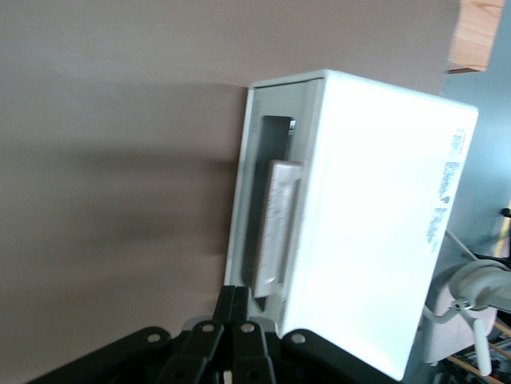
between the handle near (276, 224) and the door near (245, 200) which is further from camera
[1] the handle
[2] the door

[2] the door

How long do you think the handle near (276, 224) is?
[1] 13.5 cm
[2] 7.1 cm

[1] 13.5 cm

What would you say the width of the handle near (276, 224) is?
[1] 3.1 cm
[2] 4.5 cm
[3] 6.6 cm
[4] 9.6 cm

[1] 3.1 cm

